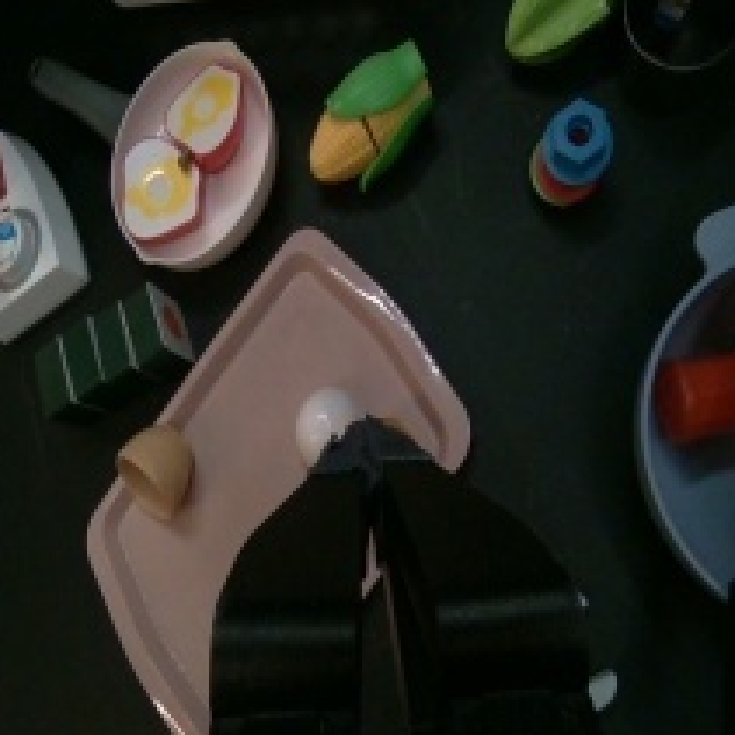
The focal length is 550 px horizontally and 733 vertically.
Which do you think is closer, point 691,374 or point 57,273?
point 691,374

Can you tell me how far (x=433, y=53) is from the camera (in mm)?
357

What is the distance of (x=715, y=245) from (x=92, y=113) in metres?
0.40

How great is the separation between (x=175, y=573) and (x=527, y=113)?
301mm

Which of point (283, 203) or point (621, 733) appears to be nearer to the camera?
point (621, 733)

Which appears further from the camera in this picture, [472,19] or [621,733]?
[472,19]

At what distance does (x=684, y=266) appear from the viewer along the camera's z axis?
294mm

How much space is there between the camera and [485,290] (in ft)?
1.04

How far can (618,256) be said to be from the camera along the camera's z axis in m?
0.30

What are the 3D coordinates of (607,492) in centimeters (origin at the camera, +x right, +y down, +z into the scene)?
(12.1, 4.8, 28.2)

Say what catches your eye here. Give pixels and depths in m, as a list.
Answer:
- corn cob [377,120]: 0.313 m
- pink tray [179,579]: 0.332 m
- dark box [109,343]: 0.338 m
- eggshell [151,461]: 0.311 m
- fried egg [193,141]: 0.353 m
- blue plate [670,496]: 0.258 m

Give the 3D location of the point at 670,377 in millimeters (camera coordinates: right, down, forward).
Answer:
(138, 4, 257)

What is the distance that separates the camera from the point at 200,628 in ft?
1.06

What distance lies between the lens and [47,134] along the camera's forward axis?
43.7 cm

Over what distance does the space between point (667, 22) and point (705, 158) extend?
0.06 meters

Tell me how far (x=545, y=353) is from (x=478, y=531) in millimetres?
229

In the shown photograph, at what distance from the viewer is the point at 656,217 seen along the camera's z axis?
30.3cm

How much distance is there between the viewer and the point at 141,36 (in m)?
0.43
